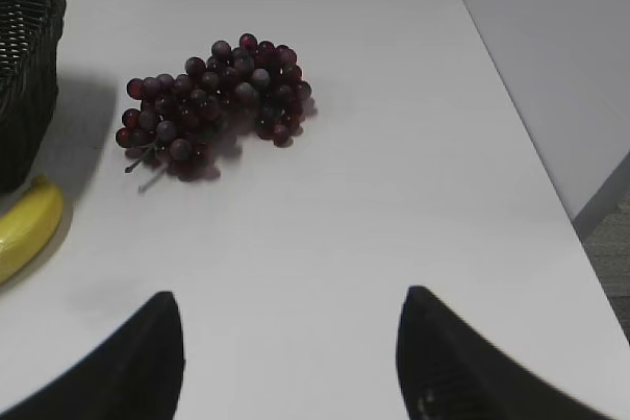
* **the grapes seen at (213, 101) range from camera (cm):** 38.6
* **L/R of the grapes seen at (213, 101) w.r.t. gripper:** left
